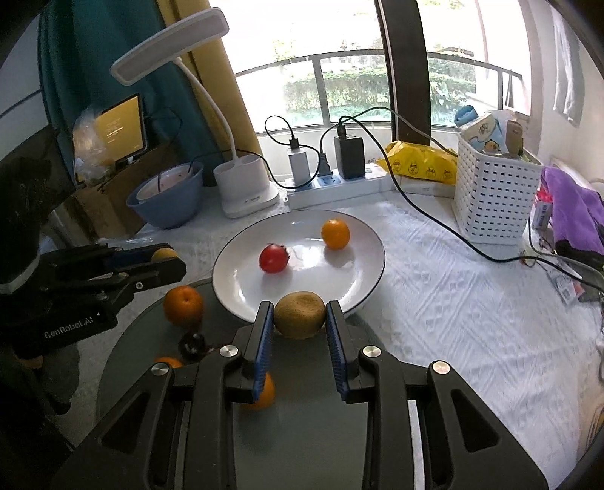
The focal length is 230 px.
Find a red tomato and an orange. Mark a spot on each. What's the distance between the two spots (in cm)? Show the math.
Red tomato: pixel (273, 261), depth ≈ 23.7 cm
Orange: pixel (334, 230), depth ≈ 25.4 cm
Offset in the image plane ≈ 7.3 cm
Depth offset = 25.4 - 23.7 = 1.7 cm
Distance = sqrt(offset in the image plane^2 + depth offset^2) = sqrt(7.3^2 + 1.7^2) = 7.5 cm
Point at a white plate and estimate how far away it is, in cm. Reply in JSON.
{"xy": [347, 274], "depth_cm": 23.1}
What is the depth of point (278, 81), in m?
1.514
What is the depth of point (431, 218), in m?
0.255
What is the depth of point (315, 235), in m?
0.288
